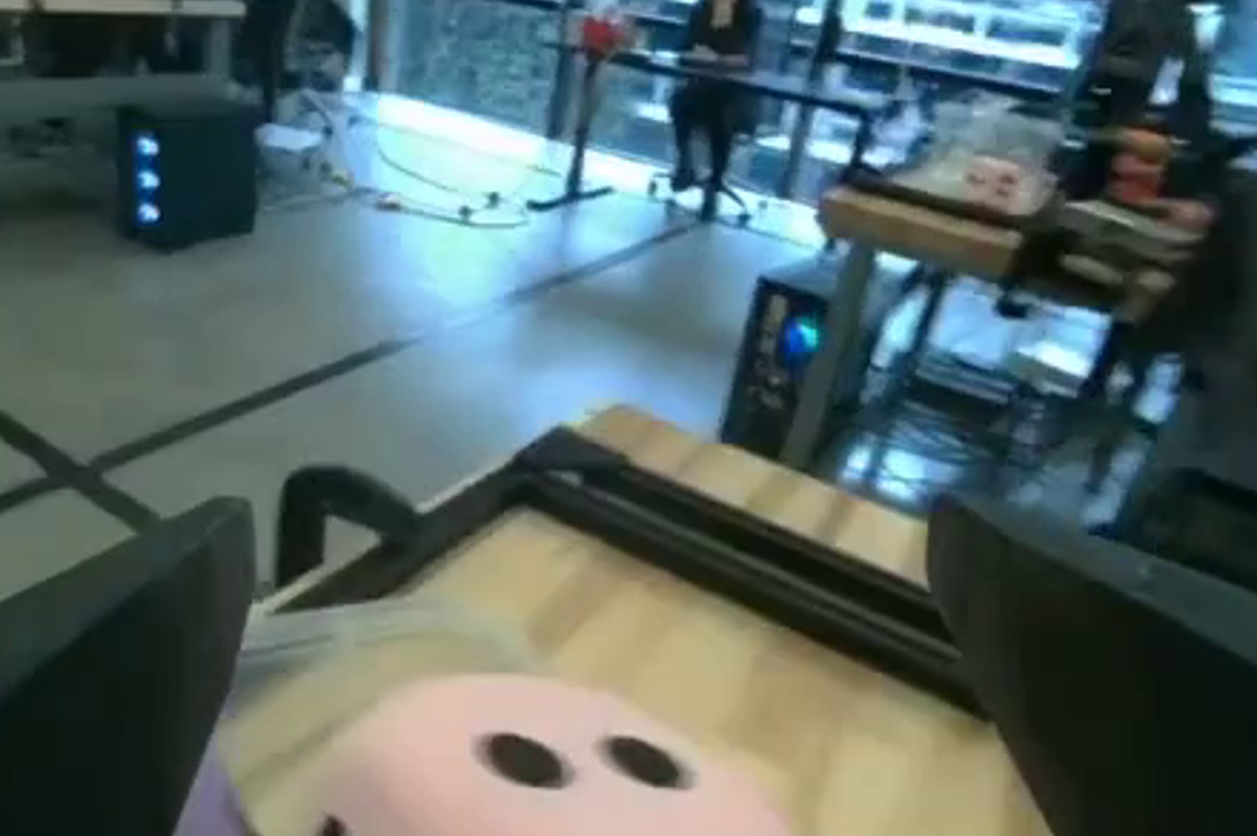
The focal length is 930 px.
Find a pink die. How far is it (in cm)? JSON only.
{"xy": [516, 774], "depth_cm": 16.0}
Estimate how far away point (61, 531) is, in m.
1.841
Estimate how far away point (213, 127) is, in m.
3.337
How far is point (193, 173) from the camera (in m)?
3.327
